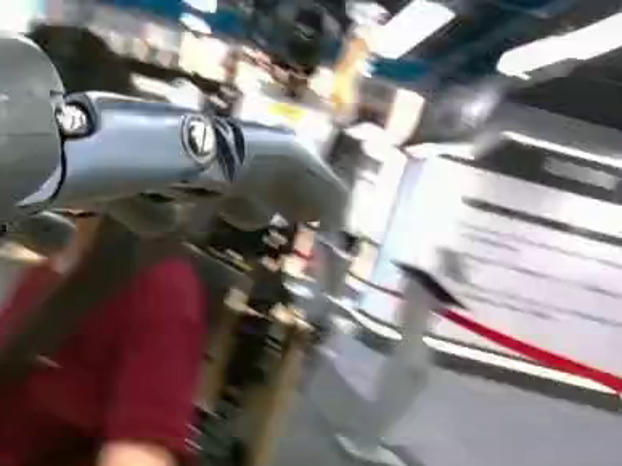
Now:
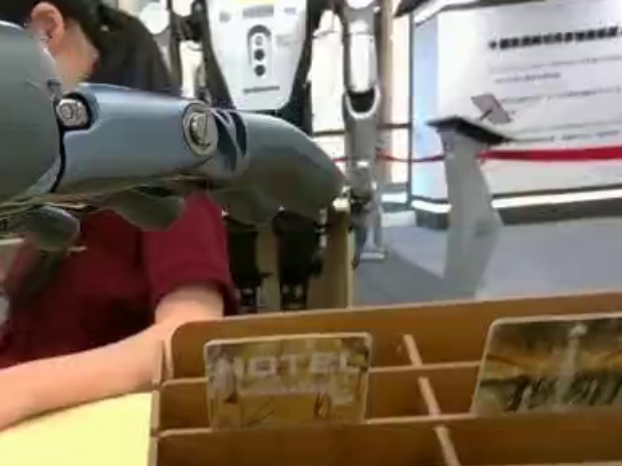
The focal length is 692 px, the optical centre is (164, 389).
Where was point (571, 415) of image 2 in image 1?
out of view
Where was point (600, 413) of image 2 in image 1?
out of view
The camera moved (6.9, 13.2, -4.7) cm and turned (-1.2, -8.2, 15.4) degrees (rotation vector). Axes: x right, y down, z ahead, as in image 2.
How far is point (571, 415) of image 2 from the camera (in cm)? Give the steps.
In image 1: out of view, so can't triangulate
Estimated depth ≈ 21.2 cm
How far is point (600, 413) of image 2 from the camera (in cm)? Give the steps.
In image 1: out of view, so can't triangulate
Estimated depth ≈ 21.1 cm
